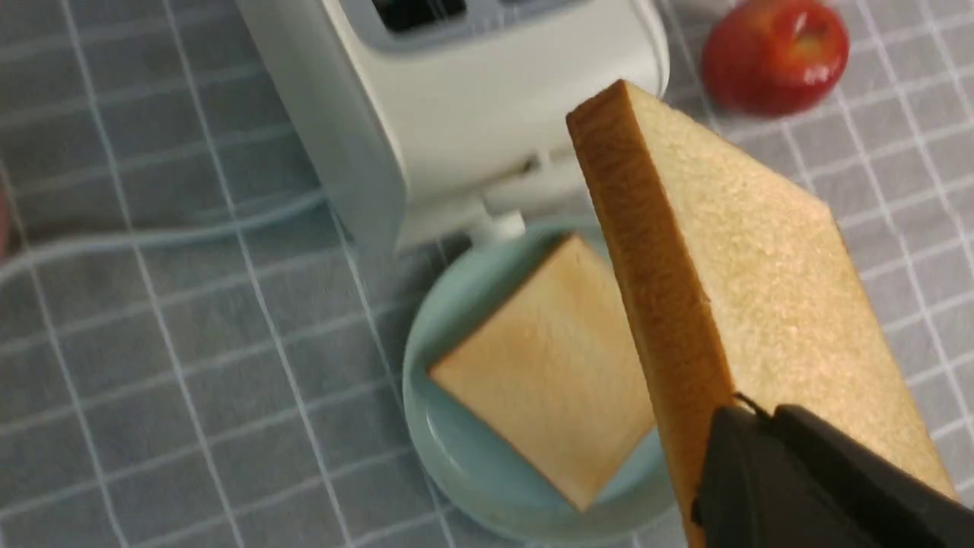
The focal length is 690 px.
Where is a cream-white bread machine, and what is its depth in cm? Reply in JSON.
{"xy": [456, 114], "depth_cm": 23.4}
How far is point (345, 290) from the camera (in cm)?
37.0
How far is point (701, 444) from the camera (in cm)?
11.2
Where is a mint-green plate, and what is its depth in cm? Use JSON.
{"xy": [456, 464], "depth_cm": 37.7}
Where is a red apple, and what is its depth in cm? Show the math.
Pixel: (775, 55)
Opposite edges: (701, 58), (848, 58)
Apparent size = 848 - 701 = 147 px
Actual size ≈ 8.1 cm
Distance = focal length × actual size / apparent size = 690 × 8.1 / 147 = 38.0 cm
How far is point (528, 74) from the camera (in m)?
0.24
